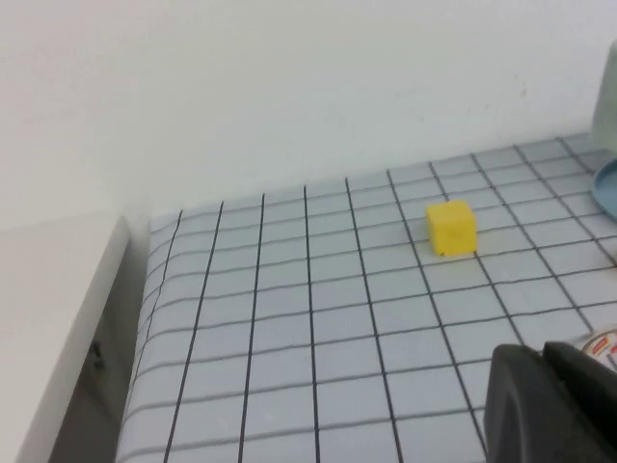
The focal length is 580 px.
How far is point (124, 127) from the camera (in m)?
0.635
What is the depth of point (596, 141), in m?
0.530
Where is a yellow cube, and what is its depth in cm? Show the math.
Position in the image: (451, 227)
Endpoints: (447, 201), (456, 255)
Size in the image = √((456 - 447)² + (255 - 201)²) = 55 px
True size ≈ 4.8 cm
Distance = focal length · true size / size in the image = 580 · 4.8 / 55 = 50.6 cm
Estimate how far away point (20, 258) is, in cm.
62.4
